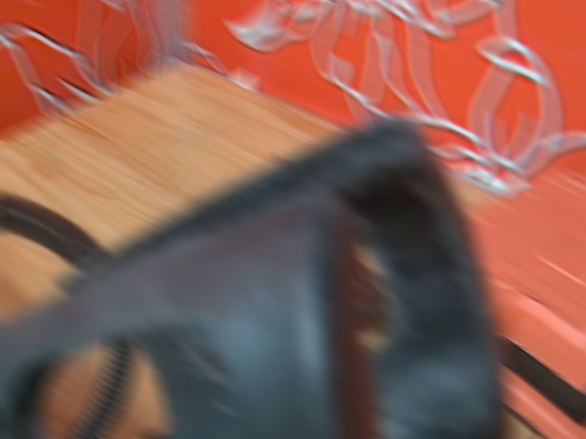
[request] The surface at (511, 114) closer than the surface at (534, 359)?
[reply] no
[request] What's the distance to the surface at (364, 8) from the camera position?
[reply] Around 65.0 cm.
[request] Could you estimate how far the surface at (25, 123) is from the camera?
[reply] About 76.2 cm.
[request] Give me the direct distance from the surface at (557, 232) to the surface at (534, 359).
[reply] I get 9.8 cm.
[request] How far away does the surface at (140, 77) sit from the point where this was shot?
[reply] Close to 81.5 cm.
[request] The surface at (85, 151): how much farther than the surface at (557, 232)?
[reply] The surface at (85, 151) sits 23.5 cm further back.
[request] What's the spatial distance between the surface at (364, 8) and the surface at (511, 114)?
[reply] They're about 18.7 cm apart.
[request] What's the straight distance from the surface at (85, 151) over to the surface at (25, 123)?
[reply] The distance is about 16.4 cm.
